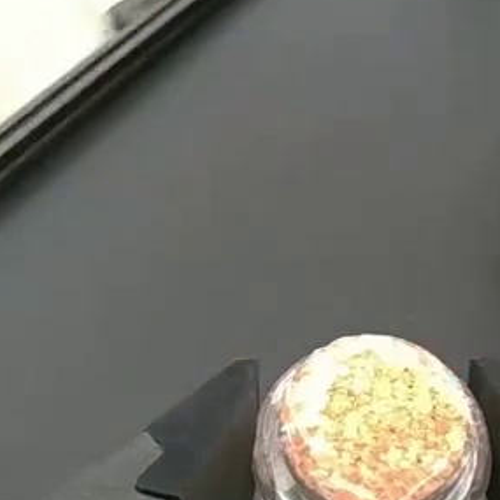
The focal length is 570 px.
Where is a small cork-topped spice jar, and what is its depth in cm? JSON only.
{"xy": [372, 457], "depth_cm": 8.3}
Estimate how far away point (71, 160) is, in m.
0.32
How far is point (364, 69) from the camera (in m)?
0.35
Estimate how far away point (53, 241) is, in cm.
28.7
